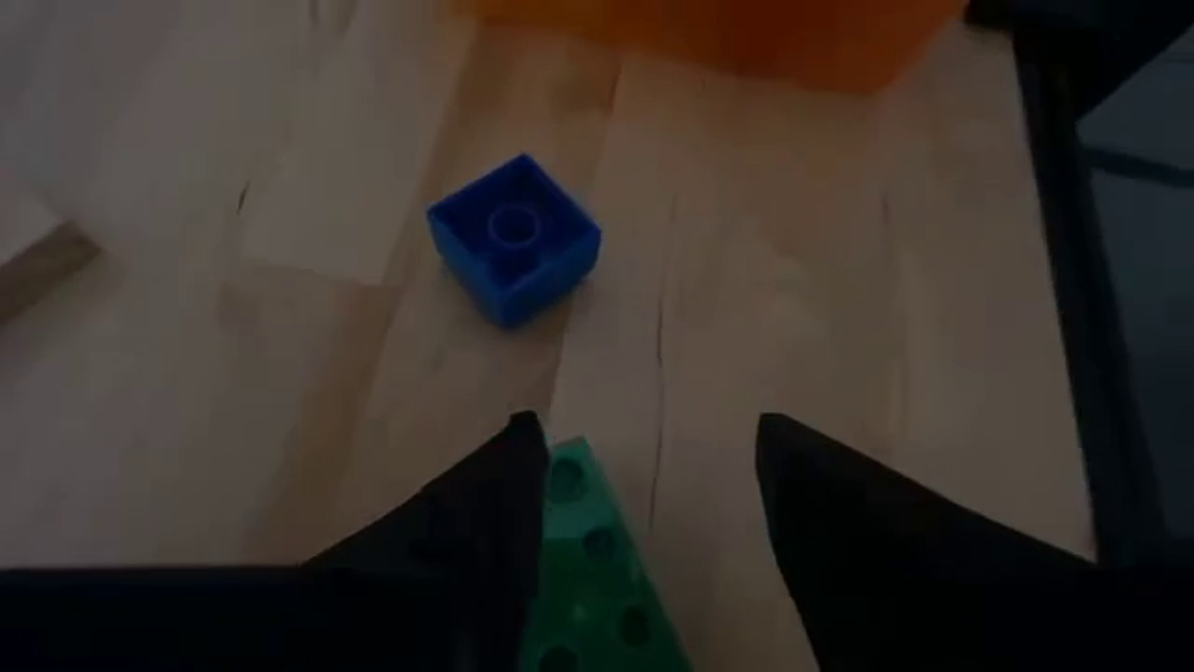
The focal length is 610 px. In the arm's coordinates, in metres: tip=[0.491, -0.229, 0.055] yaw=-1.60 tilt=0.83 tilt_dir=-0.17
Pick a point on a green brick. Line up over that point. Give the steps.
Green brick: pixel (588, 559)
Where the gripper would land: (615, 503)
Gap right in the picture: about -0.009 m
Gap up in the picture: about -0.015 m
Picture right, in the arm's axes = (cos(yaw), sin(yaw)) = (cos(-1.60), sin(-1.60)) = (-0.029, -1.000)
Picture up, in the arm's axes = (-sin(yaw), cos(yaw)) = (1.000, -0.029)
Move = gap right * picture right + gap up * picture up = -0.009 * (-0.029, -1.000) + (-0.015) * (1.000, -0.029) = (-0.015, 0.009) m
New position = tip + move = (0.491, -0.229) + (-0.015, 0.009) = (0.476, -0.220) m
Distance to move = sqrt((-0.015)^2 + 0.009^2) = 0.017 m
Lined up before the move (within 0.02 m)? 0.017 < 0.02, so yes
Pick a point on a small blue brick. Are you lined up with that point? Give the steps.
Small blue brick: pixel (513, 236)
Where the gripper would land: (615, 503)
Gap right in the picture: about -0.030 m
Gap up in the picture: about 0.063 m
Picture right, in the arm's axes = (cos(yaw), sin(yaw)) = (cos(-1.60), sin(-1.60)) = (-0.029, -1.000)
Picture up, in the arm's axes = (-sin(yaw), cos(yaw)) = (1.000, -0.029)
Move = gap right * picture right + gap up * picture up = -0.030 * (-0.029, -1.000) + 0.063 * (1.000, -0.029) = (0.064, 0.028) m
New position = tip + move = (0.491, -0.229) + (0.064, 0.028) = (0.555, -0.201) m
Distance to move = sqrt(0.064^2 + 0.028^2) = 0.070 m
Lined up (within 0.02 m)? 0.070 >= 0.02, so no
